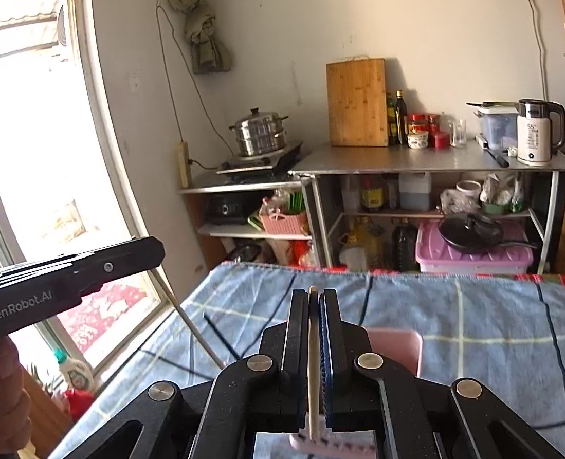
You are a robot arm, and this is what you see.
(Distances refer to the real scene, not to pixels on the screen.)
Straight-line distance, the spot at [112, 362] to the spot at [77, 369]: 24 centimetres.
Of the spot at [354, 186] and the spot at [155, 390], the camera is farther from the spot at [354, 186].
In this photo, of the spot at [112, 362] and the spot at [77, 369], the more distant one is the spot at [112, 362].
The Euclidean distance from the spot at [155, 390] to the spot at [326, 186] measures 142 centimetres.
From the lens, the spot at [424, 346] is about 42 centimetres away.
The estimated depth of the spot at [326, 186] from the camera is 145 centimetres.
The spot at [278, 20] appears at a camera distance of 146 centimetres.
